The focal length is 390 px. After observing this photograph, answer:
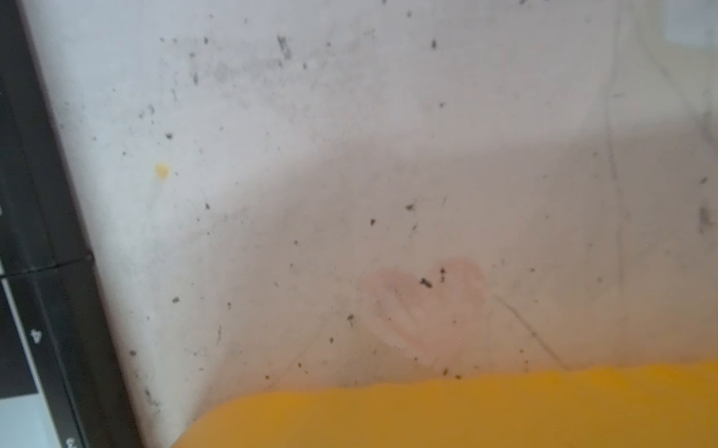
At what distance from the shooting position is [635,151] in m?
0.115

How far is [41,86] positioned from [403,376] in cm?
13.2

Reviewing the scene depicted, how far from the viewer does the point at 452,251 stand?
11.5cm

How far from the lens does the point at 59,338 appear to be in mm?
97

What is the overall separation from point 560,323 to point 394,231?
0.185ft

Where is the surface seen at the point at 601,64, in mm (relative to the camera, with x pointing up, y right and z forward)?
(38, 62, 113)

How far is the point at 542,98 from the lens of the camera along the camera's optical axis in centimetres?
11.3

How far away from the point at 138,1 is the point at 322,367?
10.9cm

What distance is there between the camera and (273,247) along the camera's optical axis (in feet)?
0.371

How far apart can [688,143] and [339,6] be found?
99 mm

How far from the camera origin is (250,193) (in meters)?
0.112

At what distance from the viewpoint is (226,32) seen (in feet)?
0.355

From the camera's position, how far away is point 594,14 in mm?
112

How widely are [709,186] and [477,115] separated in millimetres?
66

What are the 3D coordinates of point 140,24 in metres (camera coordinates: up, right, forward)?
(0.050, -0.059, 0.107)

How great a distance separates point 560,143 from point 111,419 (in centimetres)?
14.9

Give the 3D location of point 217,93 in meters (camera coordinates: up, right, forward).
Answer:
(0.033, -0.040, 0.109)

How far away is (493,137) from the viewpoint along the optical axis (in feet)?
0.372
